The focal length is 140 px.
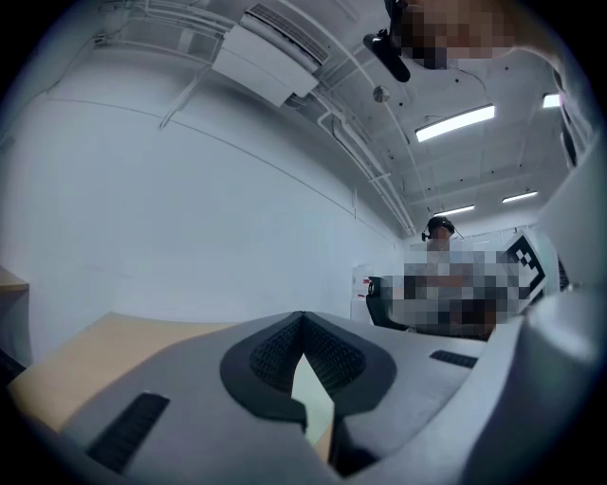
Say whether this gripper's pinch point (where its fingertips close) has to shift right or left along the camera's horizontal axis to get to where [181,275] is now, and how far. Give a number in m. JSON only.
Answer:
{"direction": "left", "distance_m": 0.762}

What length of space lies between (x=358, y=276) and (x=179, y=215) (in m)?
2.094

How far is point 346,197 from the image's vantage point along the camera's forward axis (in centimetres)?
225.9

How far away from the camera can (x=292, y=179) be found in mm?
1485

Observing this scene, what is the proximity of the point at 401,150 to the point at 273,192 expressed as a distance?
3.215 meters

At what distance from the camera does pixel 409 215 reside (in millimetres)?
3468

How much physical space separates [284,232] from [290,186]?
0.527 metres

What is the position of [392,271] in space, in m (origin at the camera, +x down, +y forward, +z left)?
(0.805, 3.485, -2.404)

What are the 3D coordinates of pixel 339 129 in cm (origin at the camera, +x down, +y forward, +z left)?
(-140.2, 148.3, -44.2)

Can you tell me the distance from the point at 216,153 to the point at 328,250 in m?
1.510

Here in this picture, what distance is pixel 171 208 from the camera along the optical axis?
2.343 ft

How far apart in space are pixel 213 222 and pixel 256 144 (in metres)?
0.901

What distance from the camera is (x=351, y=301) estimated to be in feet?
6.266

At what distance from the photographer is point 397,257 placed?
13.332 ft

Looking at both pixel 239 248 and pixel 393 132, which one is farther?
pixel 393 132

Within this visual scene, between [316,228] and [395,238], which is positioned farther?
[395,238]

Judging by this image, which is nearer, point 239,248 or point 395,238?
point 239,248

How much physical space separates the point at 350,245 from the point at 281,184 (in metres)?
1.346

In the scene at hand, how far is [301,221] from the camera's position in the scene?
1.481 m

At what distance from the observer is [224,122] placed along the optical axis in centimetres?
100.3

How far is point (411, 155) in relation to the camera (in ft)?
5.913

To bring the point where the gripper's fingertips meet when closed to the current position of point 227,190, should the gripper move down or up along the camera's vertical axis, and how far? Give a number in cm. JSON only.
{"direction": "up", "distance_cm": 44.8}

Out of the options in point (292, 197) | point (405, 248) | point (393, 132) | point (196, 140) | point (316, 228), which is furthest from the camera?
point (405, 248)

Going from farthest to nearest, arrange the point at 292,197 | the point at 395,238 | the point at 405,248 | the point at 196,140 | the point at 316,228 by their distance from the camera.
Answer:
the point at 405,248
the point at 395,238
the point at 316,228
the point at 292,197
the point at 196,140

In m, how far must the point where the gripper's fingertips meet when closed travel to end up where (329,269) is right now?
1.623

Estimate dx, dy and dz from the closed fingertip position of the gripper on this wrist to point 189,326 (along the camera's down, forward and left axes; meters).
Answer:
(0.444, 0.525, 0.678)

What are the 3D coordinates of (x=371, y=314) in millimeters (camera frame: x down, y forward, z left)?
(580, 1012, -542)
